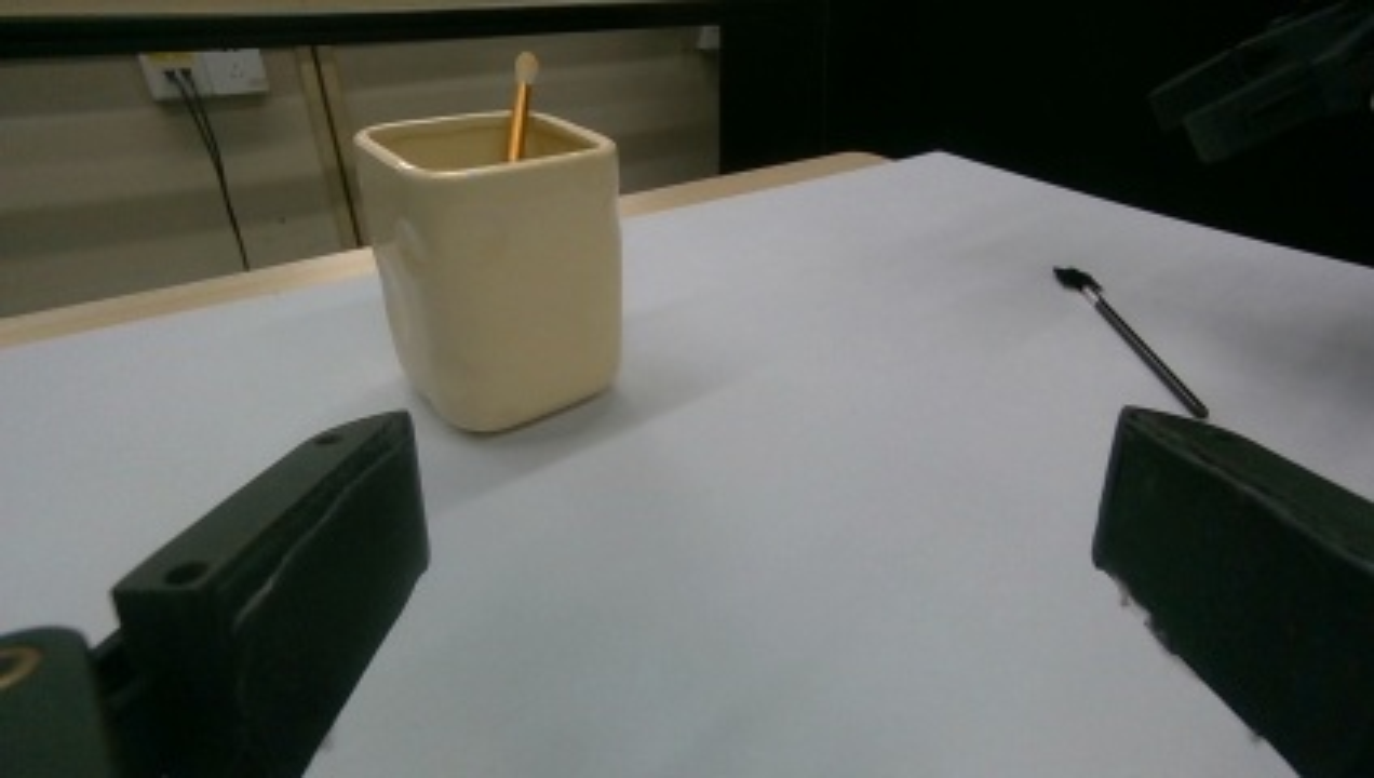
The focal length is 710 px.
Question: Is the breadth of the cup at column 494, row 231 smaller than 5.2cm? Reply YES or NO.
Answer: NO

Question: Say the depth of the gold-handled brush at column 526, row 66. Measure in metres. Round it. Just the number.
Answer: 0.30

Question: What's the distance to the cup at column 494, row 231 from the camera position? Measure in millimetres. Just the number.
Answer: 242

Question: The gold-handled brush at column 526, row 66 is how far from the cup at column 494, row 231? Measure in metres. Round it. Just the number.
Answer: 0.10

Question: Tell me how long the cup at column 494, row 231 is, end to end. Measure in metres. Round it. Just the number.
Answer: 0.13

